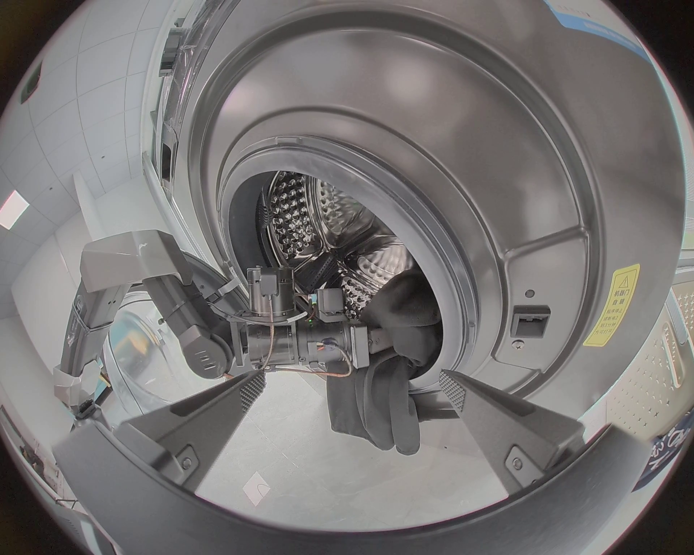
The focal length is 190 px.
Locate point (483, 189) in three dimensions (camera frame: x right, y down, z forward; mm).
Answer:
(58, -37, 64)

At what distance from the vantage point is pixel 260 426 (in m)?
0.542

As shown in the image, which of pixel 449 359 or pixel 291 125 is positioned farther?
pixel 449 359

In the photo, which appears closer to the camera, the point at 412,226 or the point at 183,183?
the point at 412,226

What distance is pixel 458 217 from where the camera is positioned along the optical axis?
0.078 metres

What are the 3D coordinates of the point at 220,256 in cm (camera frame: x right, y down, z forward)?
(-23.0, -3.8, 30.0)

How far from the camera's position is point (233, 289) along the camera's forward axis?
0.311 m

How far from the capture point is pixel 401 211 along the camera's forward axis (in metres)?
0.088

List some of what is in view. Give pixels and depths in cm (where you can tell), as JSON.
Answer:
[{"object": "garment", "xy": [394, 361], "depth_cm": 21.3}, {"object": "basket wall", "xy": [669, 355]}]

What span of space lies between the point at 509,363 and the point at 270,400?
0.816 m

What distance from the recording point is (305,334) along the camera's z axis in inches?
7.49

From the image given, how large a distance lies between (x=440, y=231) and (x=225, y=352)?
22.4cm

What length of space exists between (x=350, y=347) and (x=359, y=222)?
33.3 centimetres

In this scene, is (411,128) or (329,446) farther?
(329,446)

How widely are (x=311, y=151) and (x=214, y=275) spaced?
0.298 metres

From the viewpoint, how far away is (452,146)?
0.061m

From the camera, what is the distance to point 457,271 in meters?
0.091

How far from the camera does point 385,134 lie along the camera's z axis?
0.239 feet
